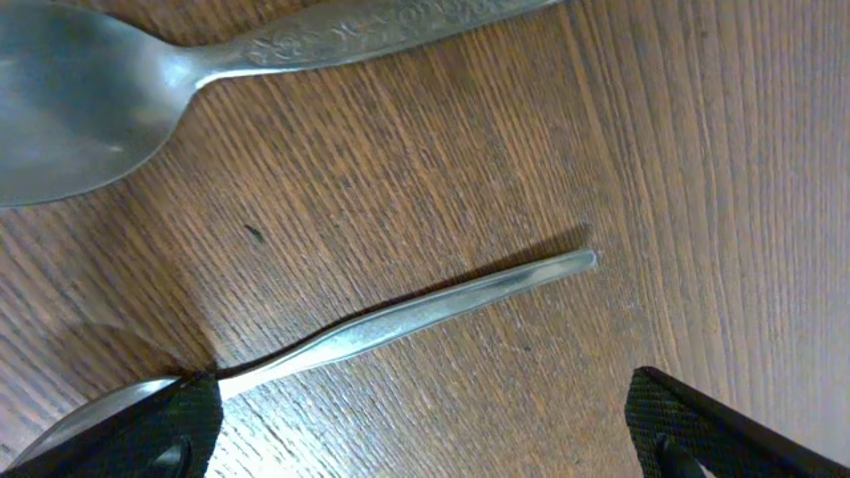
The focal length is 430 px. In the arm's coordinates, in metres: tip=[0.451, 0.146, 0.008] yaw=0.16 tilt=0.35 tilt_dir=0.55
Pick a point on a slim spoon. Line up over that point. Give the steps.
Slim spoon: pixel (425, 312)
Spot straight below the gripper: (399, 347)
Offset right in the picture: about 0.007 m
Offset up in the picture: about 0.009 m
Picture right, in the arm's axes = (cos(yaw), sin(yaw)) = (cos(0.16), sin(0.16)) = (0.987, 0.159)
Picture up, in the arm's axes = (-sin(yaw), cos(yaw)) = (-0.159, 0.987)
Move = offset right * picture right + offset up * picture up = 0.007 * (0.987, 0.159) + 0.009 * (-0.159, 0.987) = (0.005, 0.010) m
New position = tip + move = (0.451, 0.146) + (0.005, 0.010) = (0.456, 0.156) m
Distance to move = sqrt(0.005^2 + 0.010^2) = 0.011 m
Lined up before moving (within 0.02 m)? 0.011 < 0.02, so yes
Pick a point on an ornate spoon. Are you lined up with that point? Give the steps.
Ornate spoon: pixel (92, 98)
Spot straight below the gripper: (399, 347)
Offset right in the picture: about -0.053 m
Offset up in the picture: about 0.061 m
Picture right, in the arm's axes = (cos(yaw), sin(yaw)) = (cos(0.16), sin(0.16)) = (0.987, 0.159)
Picture up, in the arm's axes = (-sin(yaw), cos(yaw)) = (-0.159, 0.987)
Move = offset right * picture right + offset up * picture up = -0.053 * (0.987, 0.159) + 0.061 * (-0.159, 0.987) = (-0.062, 0.052) m
New position = tip + move = (0.451, 0.146) + (-0.062, 0.052) = (0.389, 0.198) m
Distance to move = sqrt((-0.062)^2 + 0.052^2) = 0.081 m
Lined up (within 0.02 m)? 0.081 >= 0.02, so no
